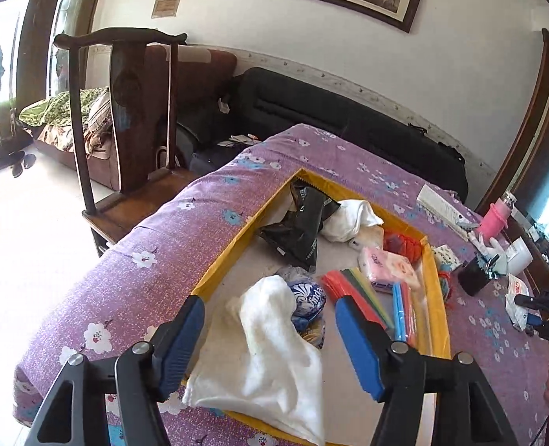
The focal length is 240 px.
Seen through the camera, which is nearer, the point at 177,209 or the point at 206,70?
the point at 177,209

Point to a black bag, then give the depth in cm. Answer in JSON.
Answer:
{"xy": [299, 227], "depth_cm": 25.1}

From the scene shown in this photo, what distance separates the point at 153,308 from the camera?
163 mm

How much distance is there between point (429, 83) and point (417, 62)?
0.599ft

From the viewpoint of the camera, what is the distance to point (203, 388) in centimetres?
10.3

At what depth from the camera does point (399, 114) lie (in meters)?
1.51

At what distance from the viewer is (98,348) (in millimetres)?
117

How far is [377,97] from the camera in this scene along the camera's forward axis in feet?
4.94

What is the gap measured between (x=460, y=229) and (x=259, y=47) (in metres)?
1.83

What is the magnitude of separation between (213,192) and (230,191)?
0.02 m

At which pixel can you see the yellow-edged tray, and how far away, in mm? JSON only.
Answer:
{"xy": [439, 317], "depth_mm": 209}

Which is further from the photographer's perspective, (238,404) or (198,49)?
(198,49)

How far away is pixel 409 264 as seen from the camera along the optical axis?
280 mm

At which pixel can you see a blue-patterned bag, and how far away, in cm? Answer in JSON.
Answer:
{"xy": [307, 299], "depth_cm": 18.4}

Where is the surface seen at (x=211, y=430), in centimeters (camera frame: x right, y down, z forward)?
(-3.9, 12.9, 10.6)

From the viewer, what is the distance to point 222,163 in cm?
118.1

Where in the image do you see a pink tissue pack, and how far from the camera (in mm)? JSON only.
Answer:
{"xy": [388, 266], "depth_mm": 264}

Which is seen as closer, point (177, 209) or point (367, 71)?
point (177, 209)

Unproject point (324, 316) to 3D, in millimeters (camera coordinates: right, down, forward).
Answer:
(48, 88, 214)

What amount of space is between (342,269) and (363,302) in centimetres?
6.4

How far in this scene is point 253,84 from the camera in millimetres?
1493

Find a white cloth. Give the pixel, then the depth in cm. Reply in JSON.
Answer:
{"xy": [354, 215], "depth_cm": 30.4}

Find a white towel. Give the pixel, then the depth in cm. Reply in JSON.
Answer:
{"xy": [272, 348], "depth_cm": 13.5}
